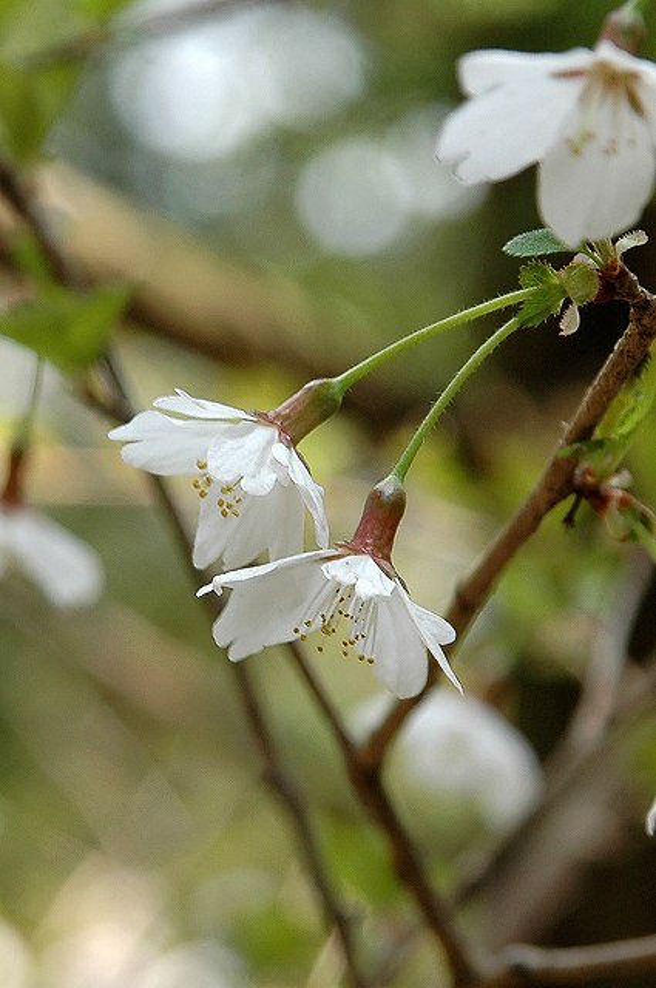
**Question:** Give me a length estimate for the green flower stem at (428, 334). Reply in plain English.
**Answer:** Tip to tip, the green flower stem at (428, 334) measures about 19 mm.

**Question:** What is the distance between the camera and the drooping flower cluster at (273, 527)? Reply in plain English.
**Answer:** The estimated depth of the drooping flower cluster at (273, 527) from the camera is 165 mm.

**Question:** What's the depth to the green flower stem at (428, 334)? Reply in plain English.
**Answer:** In camera coordinates, the green flower stem at (428, 334) has a depth of 148 mm.

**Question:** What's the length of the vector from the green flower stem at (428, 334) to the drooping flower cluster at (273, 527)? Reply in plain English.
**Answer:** The straight-line distance between the green flower stem at (428, 334) and the drooping flower cluster at (273, 527) is 27 mm.

